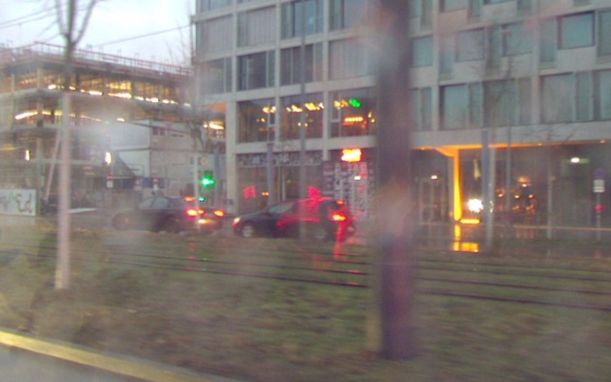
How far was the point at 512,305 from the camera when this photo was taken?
8833 mm

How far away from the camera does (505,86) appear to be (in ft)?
58.8

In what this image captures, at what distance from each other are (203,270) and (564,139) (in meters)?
28.4

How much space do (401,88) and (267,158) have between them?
12918mm

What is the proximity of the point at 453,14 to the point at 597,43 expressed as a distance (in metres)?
8.12

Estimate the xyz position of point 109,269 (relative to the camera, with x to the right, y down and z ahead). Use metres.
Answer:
(-3.41, 1.33, 13.49)

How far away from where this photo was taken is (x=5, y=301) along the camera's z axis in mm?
9357

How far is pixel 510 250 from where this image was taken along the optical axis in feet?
58.0

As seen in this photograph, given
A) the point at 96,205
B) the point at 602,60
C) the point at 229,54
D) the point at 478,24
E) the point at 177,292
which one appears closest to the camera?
the point at 177,292

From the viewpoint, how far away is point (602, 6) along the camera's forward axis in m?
36.6

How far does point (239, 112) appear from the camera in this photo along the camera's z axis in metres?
55.6

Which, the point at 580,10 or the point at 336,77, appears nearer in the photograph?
the point at 580,10

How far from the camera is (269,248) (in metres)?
19.8

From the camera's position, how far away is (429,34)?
4280cm

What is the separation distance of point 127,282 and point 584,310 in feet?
21.9

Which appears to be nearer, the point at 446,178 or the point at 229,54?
the point at 446,178

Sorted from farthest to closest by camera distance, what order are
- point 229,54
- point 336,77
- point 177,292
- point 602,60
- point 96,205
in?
point 96,205 > point 229,54 > point 336,77 > point 602,60 > point 177,292

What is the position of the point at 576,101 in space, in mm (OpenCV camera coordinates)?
(10757, -3444, 30811)

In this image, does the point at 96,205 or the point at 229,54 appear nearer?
the point at 229,54

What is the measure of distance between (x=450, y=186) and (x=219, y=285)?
1344 inches

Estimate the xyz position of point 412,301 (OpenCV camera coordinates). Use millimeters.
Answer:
(1296, 1298, 9416)

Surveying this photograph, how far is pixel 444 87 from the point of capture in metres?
42.3

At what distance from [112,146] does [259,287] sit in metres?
69.9
